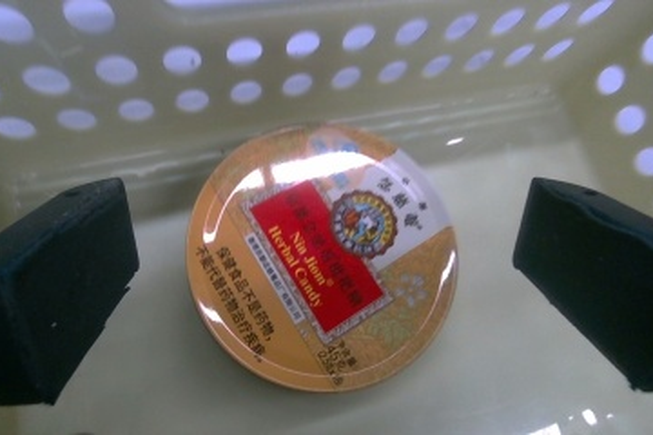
The true width of the round orange tin is 2.7 inches.
